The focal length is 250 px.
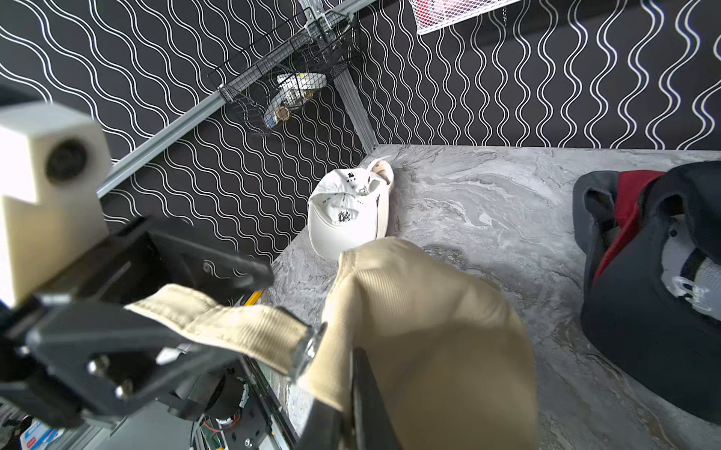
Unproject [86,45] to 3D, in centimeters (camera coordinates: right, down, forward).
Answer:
(-49.8, -30.9, 47.5)

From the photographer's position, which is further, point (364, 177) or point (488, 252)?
point (364, 177)

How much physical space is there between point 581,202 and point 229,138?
745 millimetres

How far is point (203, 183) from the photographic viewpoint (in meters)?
0.66

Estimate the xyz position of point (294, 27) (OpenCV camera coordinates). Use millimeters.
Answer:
(-158, -518, 723)

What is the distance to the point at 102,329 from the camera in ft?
0.33

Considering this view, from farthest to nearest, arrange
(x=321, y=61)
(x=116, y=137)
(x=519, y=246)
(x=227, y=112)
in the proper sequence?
1. (x=321, y=61)
2. (x=227, y=112)
3. (x=116, y=137)
4. (x=519, y=246)

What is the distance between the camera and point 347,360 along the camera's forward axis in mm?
81

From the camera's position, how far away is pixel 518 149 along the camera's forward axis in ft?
1.97

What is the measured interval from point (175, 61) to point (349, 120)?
53.9 centimetres

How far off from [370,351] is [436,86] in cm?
72.4

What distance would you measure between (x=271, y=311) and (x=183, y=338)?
37 mm

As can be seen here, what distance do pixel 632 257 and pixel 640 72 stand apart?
1.228 ft

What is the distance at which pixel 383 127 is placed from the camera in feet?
2.99

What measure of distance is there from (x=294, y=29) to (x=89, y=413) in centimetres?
85.2

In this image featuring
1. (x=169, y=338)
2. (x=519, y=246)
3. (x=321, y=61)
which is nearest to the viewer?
(x=169, y=338)

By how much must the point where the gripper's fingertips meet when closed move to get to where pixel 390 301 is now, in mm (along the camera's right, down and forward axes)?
(18, -16, 19)

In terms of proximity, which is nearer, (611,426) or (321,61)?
(611,426)

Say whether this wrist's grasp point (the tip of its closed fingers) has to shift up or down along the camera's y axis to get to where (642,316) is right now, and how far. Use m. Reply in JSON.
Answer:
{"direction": "down", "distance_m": 0.039}

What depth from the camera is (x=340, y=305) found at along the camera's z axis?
9.9 cm

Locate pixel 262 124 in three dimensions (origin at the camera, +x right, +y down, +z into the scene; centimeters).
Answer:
(-25.0, -25.7, 72.2)

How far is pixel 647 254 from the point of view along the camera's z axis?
0.798ft

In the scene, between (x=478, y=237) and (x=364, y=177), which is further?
(x=364, y=177)

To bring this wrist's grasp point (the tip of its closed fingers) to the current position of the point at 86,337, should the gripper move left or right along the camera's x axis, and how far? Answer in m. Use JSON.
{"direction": "left", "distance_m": 0.104}

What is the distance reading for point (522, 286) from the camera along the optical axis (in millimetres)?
395

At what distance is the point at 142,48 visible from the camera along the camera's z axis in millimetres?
527

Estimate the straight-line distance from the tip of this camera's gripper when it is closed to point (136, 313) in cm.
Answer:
8.9
